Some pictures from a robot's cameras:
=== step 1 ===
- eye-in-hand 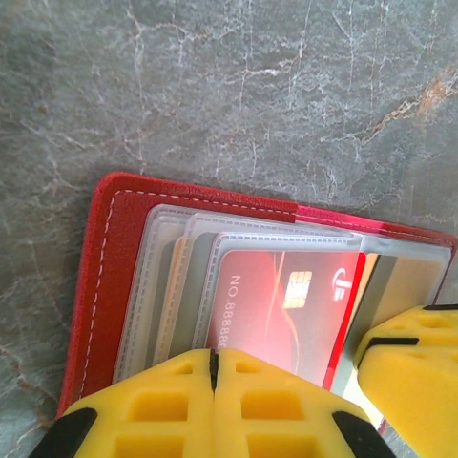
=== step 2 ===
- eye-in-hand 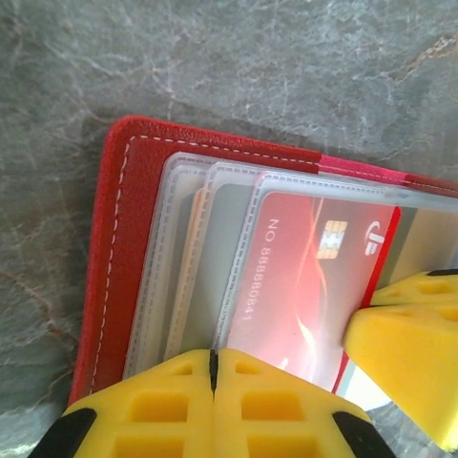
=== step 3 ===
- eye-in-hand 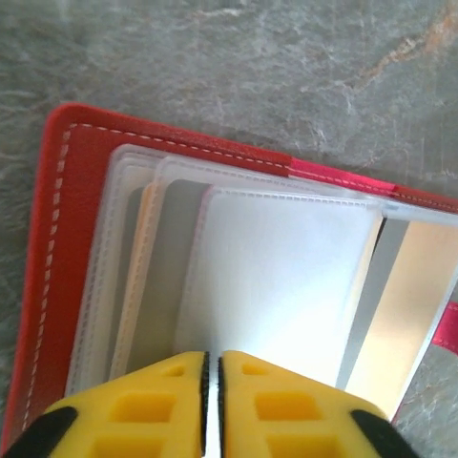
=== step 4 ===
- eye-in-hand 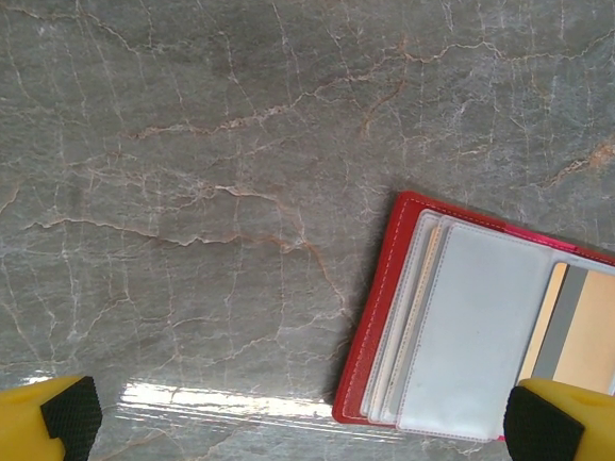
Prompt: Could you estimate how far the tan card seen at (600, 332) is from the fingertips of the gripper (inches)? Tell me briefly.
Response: Roughly 7.4 inches.

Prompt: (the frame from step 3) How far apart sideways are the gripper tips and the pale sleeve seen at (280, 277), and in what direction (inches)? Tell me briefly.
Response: Something like 0.7 inches to the right.

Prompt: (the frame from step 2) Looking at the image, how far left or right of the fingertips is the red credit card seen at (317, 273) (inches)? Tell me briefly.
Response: Maybe 1.1 inches to the right.

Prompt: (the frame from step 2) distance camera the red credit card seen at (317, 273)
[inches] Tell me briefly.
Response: Looks like 4.1 inches.

